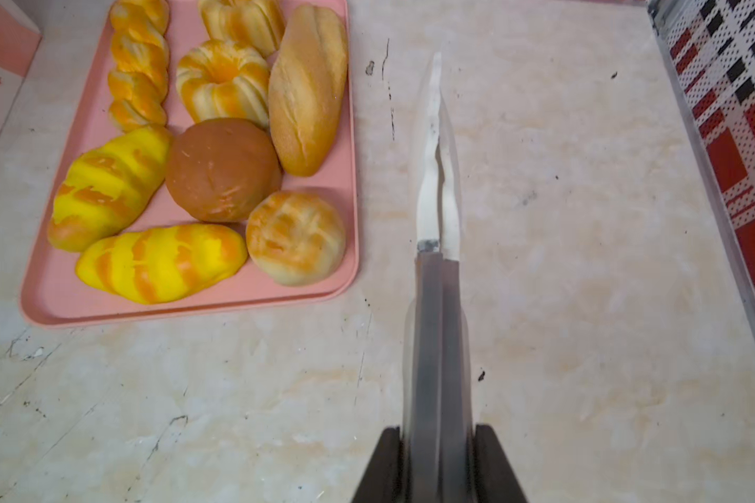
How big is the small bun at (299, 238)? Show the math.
Real span ~ 7.8 cm
Edge pixels: (246, 238), (345, 238)
Span in pixels = 345 - 246 = 99 px
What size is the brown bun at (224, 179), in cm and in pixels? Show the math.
Real span ~ 8.6 cm
Edge pixels: (218, 118), (228, 221)
Span in pixels = sqrt((228 - 218)**2 + (221 - 118)**2) = 103 px
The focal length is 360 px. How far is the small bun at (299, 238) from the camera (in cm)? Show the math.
Distance = focal length * real span / span in pixels = 360 * 7.8 / 99 = 28.4 cm
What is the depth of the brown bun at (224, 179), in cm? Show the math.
Distance = focal length * real span / span in pixels = 360 * 8.6 / 103 = 30.1 cm
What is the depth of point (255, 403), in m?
0.28
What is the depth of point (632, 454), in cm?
28.0
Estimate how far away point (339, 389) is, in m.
0.28
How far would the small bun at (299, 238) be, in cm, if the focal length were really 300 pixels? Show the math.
Distance = focal length * real span / span in pixels = 300 * 7.8 / 99 = 23.6 cm
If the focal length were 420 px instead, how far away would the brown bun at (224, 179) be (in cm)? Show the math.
Distance = focal length * real span / span in pixels = 420 * 8.6 / 103 = 35.1 cm
